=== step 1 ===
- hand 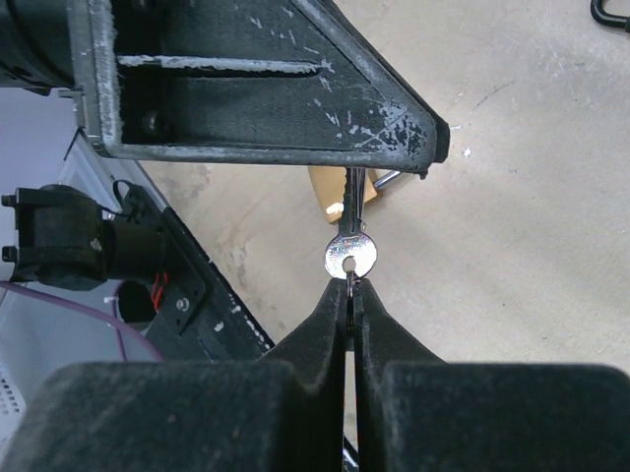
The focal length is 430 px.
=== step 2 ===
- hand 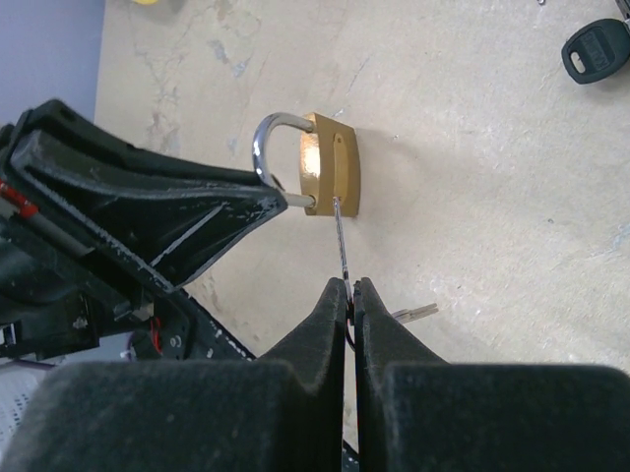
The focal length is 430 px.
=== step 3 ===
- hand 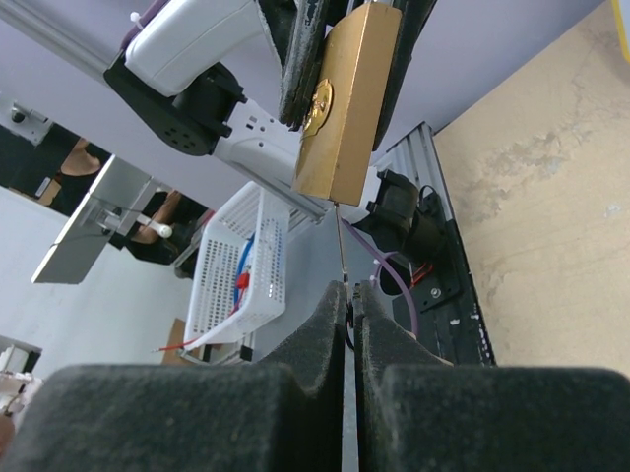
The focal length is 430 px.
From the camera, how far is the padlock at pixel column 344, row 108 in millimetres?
107 mm.
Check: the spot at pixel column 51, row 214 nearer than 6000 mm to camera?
Yes.
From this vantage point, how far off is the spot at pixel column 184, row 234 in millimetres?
1792 mm.
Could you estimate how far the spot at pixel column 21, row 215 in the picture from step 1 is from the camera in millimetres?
380 mm.
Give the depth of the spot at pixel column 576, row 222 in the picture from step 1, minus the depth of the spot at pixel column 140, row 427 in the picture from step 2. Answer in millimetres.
216 mm.
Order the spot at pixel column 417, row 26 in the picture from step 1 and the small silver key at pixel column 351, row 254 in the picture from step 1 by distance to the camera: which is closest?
The small silver key at pixel column 351, row 254 in the picture from step 1.
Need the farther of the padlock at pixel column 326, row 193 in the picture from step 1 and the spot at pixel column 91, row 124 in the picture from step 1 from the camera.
The padlock at pixel column 326, row 193 in the picture from step 1.
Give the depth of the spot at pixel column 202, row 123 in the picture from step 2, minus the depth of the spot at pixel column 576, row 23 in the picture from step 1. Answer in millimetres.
194 mm.
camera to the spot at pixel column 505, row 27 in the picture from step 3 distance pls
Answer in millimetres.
655 mm.
